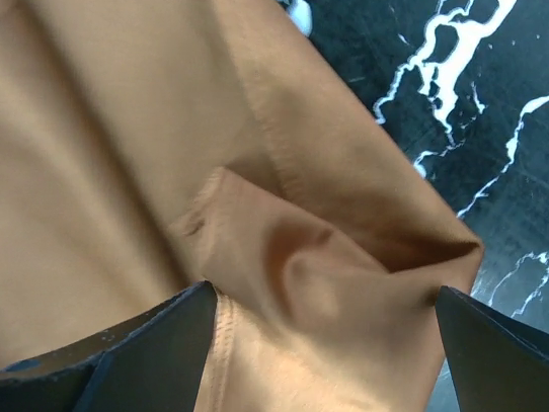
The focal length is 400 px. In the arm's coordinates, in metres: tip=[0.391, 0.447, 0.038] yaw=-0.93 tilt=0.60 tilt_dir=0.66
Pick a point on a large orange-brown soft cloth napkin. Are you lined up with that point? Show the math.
Large orange-brown soft cloth napkin: at (183, 144)
Going straight down, the gripper lands at: (321, 293)
Error right in the picture ≈ -0.053 m
Error up in the picture ≈ 0.054 m
Picture right, in the arm's axes = (cos(yaw), sin(yaw)) = (cos(-0.93), sin(-0.93)) = (0.598, -0.802)
Picture up, in the arm's axes = (-sin(yaw), cos(yaw)) = (0.802, 0.598)
Move = error right * picture right + error up * picture up = -0.053 * (0.598, -0.802) + 0.054 * (0.802, 0.598) = (0.012, 0.075) m
Goal = tip + move = (0.391, 0.447) + (0.012, 0.075) = (0.403, 0.522) m
Distance to move = sqrt(0.012^2 + 0.075^2) = 0.076 m
Lined up (within 0.02 m)? 0.076 >= 0.02, so no
